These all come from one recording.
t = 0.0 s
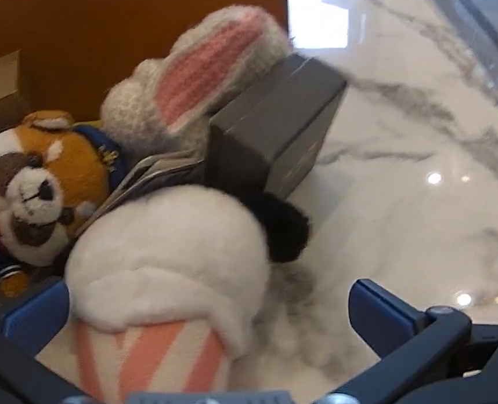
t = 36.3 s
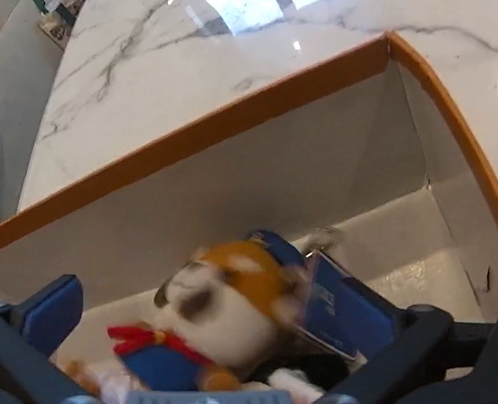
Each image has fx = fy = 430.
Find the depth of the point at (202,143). ~18.7 cm.
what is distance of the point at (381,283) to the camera ~22.3 cm.
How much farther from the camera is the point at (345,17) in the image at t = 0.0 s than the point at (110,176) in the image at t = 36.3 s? 21.8 cm.
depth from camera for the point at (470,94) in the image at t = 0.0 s ~31.8 cm.
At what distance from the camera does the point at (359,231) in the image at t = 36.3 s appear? ~24.4 cm.
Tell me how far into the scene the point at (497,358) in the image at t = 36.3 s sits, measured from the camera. ~6.9 cm.
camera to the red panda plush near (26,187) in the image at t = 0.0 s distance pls ~17.8 cm.
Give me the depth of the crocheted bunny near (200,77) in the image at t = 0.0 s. ~19.7 cm.
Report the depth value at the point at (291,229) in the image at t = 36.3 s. ~24.7 cm.
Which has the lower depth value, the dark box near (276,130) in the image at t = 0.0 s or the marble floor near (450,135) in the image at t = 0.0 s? The dark box.
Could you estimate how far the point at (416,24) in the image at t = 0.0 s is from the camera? ~40.1 cm.
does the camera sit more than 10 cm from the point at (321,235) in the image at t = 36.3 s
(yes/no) Yes.
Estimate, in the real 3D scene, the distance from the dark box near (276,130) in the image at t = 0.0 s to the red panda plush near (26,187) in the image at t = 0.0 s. ~11.5 cm.
